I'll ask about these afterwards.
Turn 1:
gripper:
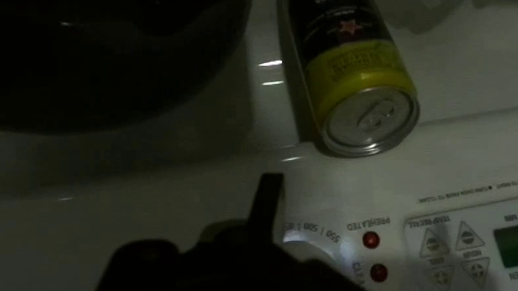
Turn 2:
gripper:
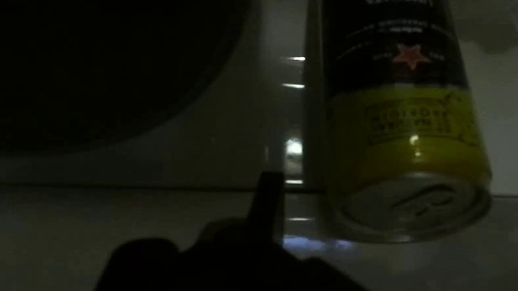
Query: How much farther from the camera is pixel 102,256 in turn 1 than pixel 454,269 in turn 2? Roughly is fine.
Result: 8 cm
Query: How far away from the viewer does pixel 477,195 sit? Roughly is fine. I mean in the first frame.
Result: 25 cm
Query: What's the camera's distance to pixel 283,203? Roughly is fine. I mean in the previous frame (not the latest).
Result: 15 cm
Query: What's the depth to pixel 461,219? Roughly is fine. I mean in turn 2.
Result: 16 cm
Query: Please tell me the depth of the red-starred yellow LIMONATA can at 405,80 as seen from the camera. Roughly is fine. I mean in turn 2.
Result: 15 cm
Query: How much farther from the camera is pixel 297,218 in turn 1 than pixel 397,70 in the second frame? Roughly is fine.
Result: 11 cm
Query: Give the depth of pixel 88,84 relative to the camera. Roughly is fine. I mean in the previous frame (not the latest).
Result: 27 cm
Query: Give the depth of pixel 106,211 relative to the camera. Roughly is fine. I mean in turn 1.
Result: 27 cm
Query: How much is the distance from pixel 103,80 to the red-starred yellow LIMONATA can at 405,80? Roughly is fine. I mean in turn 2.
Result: 9 cm
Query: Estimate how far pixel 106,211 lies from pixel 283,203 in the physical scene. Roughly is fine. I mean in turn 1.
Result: 15 cm
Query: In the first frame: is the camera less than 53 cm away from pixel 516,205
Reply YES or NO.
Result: YES
